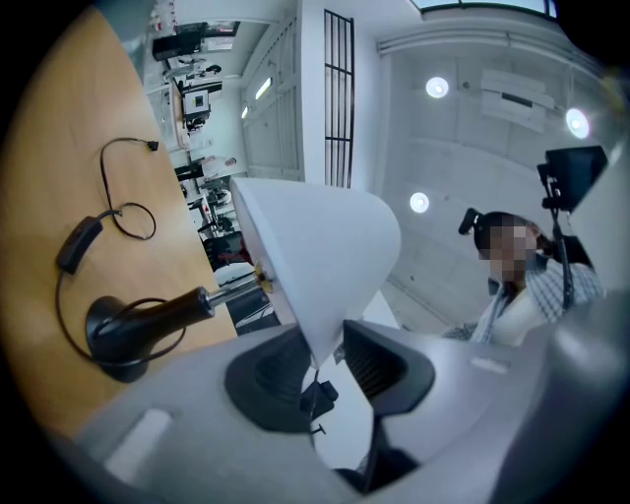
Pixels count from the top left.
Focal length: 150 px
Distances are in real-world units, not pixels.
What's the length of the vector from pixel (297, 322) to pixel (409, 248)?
Roughly 4.33m in a straight line.

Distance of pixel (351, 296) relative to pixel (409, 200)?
About 3.98m apart.

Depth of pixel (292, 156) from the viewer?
About 2.85m.

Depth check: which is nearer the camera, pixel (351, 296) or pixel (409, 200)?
Closer: pixel (351, 296)

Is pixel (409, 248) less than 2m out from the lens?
no

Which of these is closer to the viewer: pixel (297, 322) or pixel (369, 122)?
I'd say pixel (297, 322).

